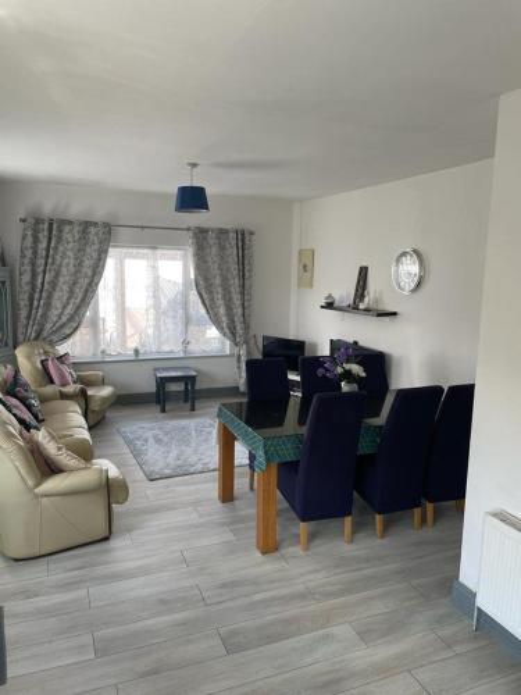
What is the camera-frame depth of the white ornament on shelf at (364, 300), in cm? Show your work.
Edges: (367, 289), (363, 311)
True size across the view ~ 24.5 cm
Size in the image = sqrt((367 - 363)**2 + (311 - 289)**2) = 22 px
Focal length ~ 510 px
Depth = focal length * true size / size in the image = 510 * 24.5 / 22 = 568.0 cm
